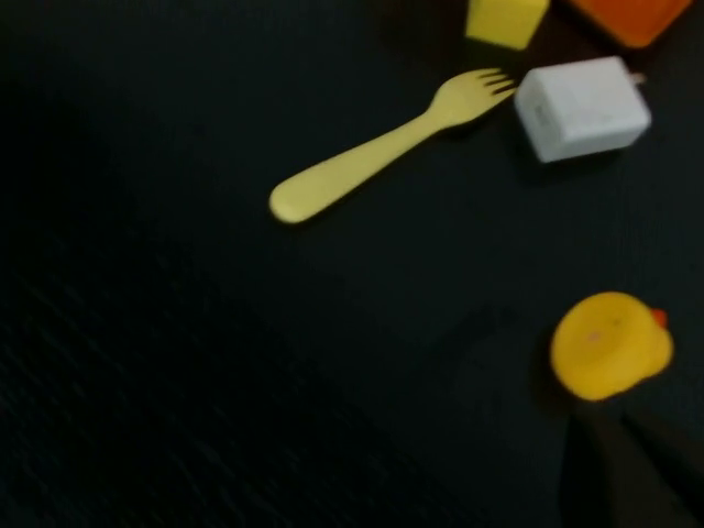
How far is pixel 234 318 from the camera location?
311 millimetres

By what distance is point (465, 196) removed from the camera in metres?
0.359

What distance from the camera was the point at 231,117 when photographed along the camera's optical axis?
13.85 inches

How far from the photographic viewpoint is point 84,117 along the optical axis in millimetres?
336

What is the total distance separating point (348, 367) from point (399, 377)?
0.025m

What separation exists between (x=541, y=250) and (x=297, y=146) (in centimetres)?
14.0

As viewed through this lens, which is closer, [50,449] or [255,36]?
[50,449]

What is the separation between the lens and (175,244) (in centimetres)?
31.9

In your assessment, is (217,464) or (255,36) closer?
(217,464)

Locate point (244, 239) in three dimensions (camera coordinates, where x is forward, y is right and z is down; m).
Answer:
(0.326, -0.051, -0.019)

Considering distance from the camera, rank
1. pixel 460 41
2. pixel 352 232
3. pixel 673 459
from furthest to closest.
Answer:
pixel 460 41, pixel 352 232, pixel 673 459

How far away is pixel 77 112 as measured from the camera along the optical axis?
1.104 ft

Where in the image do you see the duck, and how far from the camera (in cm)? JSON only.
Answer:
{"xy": [612, 344], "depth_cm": 29.9}

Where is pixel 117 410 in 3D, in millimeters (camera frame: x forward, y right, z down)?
(287, -99, 56)

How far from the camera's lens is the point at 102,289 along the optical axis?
305 millimetres

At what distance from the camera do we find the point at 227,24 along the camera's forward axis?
0.375m

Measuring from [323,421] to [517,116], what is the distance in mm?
210

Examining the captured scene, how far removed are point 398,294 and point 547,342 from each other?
0.257ft
